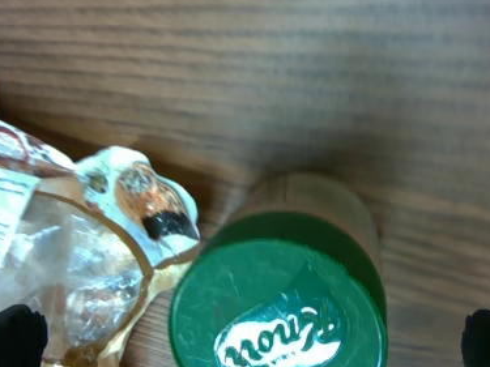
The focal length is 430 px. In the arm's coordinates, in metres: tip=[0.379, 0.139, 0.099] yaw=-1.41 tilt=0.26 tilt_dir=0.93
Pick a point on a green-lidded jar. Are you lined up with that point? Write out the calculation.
Green-lidded jar: at (278, 318)
Where the gripper would land: (276, 282)
Offset right in the image ≈ 0.001 m
Offset up in the image ≈ -0.010 m
Image right, in the arm's axes = (cos(yaw), sin(yaw)) = (cos(-1.41), sin(-1.41)) = (0.160, -0.987)
Image up, in the arm's axes = (-sin(yaw), cos(yaw)) = (0.987, 0.160)
Move = offset right * image right + offset up * image up = 0.001 * (0.160, -0.987) + (-0.010) * (0.987, 0.160) = (-0.010, -0.003) m
Goal = tip + move = (0.379, 0.139) + (-0.010, -0.003) = (0.369, 0.136) m
Length of the move = sqrt((-0.010)^2 + (-0.003)^2) = 0.010 m
Lined up (within 0.02 m)? 0.010 < 0.02, so yes
